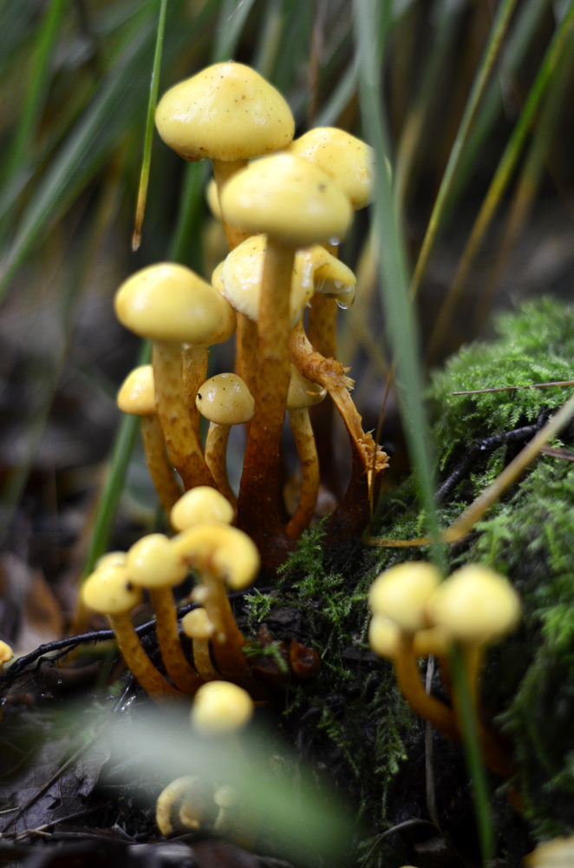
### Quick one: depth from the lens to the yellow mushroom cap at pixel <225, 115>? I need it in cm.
roughly 17.9 centimetres

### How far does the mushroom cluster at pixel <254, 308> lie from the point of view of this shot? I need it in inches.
roughly 6.9 inches

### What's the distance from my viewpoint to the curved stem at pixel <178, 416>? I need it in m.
roughly 0.184 metres

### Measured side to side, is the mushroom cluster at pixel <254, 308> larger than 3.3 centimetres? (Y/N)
Y

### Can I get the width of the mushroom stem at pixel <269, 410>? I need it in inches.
roughly 0.3 inches

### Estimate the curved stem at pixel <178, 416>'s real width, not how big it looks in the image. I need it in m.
roughly 0.007 metres

